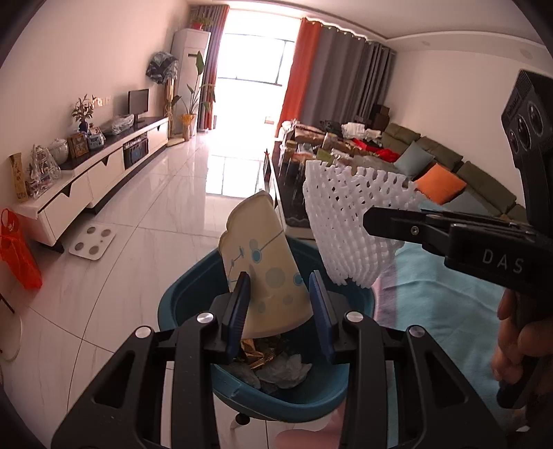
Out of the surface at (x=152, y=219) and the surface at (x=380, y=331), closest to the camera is the surface at (x=380, y=331).
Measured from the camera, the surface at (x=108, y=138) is 120.9 cm away.
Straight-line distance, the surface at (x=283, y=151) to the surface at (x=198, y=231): 73.4 cm.
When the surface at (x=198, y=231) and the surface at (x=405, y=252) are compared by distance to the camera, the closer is the surface at (x=405, y=252).
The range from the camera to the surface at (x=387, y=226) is 12.1 cm.
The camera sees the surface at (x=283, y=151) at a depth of 130.8 cm.
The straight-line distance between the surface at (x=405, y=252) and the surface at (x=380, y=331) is 20.8 cm.
